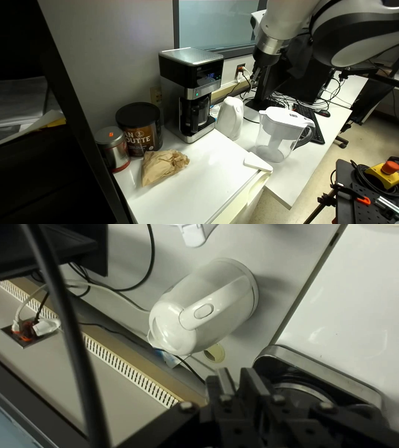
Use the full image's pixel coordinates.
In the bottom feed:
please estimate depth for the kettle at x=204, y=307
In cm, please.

Approximately 43.0 cm.

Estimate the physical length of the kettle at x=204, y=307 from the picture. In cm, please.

Approximately 25.9 cm.

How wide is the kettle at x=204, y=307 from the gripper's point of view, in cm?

Approximately 13.4 cm.

